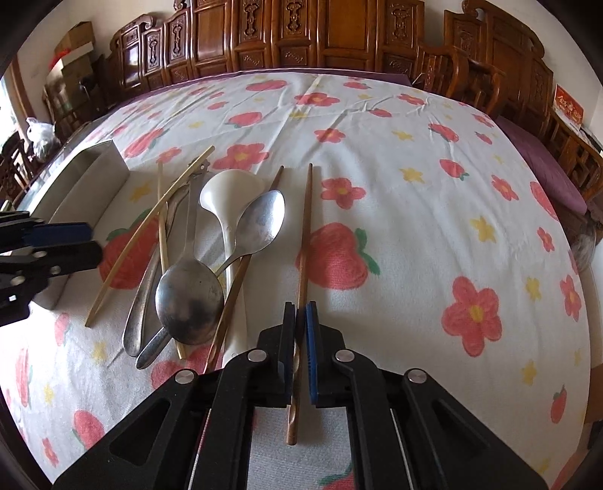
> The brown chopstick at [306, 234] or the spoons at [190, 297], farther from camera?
brown chopstick
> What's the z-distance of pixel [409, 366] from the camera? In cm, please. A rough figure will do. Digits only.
11
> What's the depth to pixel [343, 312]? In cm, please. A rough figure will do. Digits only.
13
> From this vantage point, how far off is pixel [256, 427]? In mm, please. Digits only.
96
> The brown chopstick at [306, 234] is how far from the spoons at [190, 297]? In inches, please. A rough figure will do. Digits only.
3
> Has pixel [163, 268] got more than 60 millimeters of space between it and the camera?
yes
